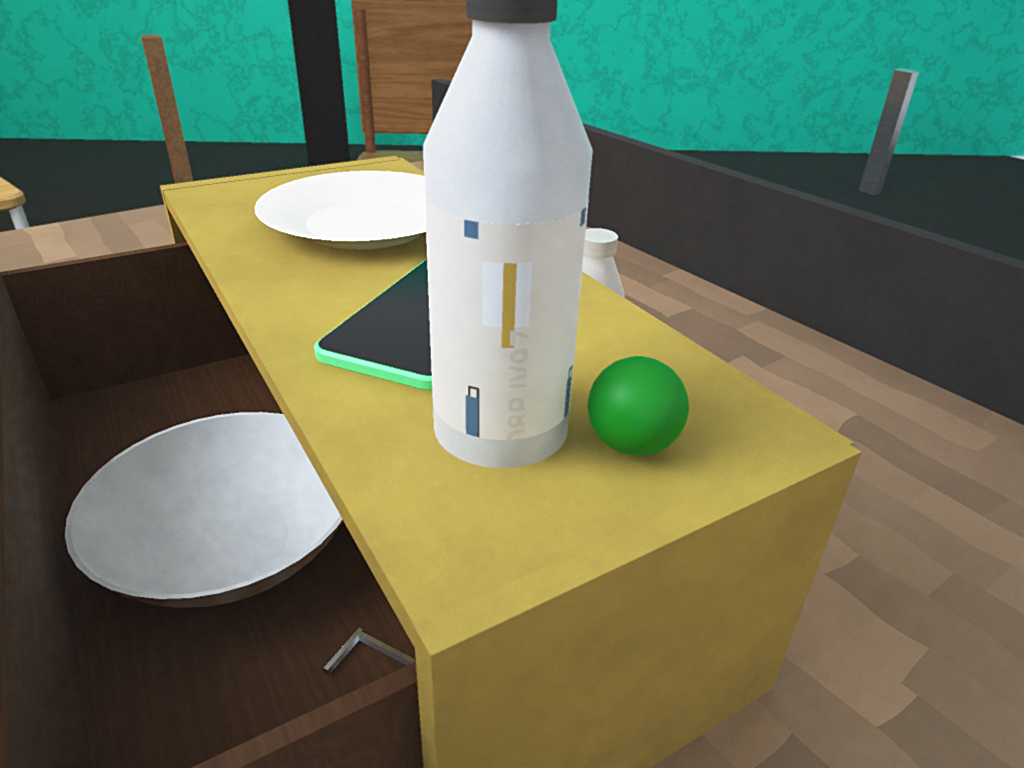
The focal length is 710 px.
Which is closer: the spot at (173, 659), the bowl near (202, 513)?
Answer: spot at (173, 659)
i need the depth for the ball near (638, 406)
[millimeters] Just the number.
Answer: 285
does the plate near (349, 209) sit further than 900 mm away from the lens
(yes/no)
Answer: no
